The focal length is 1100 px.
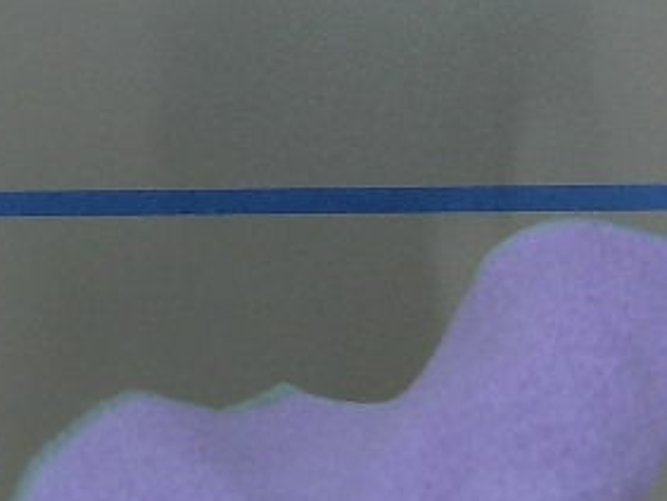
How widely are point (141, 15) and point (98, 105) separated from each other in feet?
0.132

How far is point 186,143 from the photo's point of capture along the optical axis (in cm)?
43.5

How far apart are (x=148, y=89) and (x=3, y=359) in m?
0.120

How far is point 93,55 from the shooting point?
17.28 inches

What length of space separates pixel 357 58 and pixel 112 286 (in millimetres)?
132

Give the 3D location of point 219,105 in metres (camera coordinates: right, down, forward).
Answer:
(-0.045, -0.058, 0.434)

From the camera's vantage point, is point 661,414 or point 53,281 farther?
point 53,281

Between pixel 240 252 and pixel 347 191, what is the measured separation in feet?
0.158

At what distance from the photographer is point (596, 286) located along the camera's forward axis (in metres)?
0.186

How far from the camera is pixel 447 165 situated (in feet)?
1.398

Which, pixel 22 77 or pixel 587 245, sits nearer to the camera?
pixel 587 245

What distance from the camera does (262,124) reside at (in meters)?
0.433

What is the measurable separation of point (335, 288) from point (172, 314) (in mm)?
65

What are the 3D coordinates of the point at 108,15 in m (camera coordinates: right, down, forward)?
(-0.091, -0.095, 0.439)

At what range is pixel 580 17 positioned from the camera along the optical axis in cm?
42.3

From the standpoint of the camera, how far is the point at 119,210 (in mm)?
437

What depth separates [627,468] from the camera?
7.04 inches

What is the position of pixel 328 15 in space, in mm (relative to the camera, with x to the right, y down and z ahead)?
(-2, -94, 431)

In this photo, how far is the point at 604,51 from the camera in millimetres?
422

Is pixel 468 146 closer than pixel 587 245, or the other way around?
pixel 587 245

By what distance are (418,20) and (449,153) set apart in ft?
0.178
